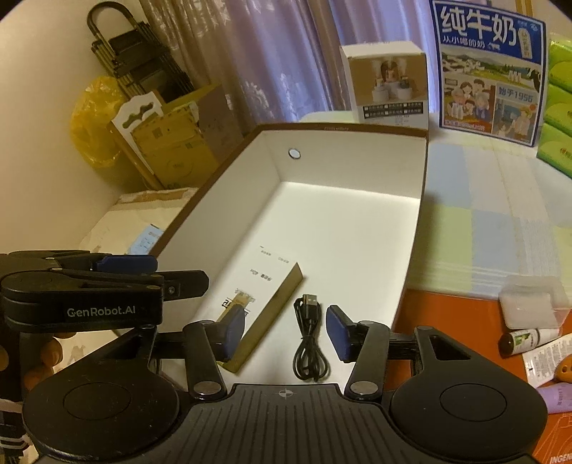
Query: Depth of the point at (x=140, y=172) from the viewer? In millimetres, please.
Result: Maybe 1151 mm.
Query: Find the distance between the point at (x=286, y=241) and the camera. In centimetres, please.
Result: It's roughly 37.5 cm from the lens.
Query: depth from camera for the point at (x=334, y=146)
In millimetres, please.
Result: 349 mm from the camera.
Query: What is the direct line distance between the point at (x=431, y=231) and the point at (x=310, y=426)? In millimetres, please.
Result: approx 335 mm
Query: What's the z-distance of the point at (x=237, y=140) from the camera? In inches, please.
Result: Roughly 45.6 in.
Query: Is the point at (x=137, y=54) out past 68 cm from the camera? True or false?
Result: True
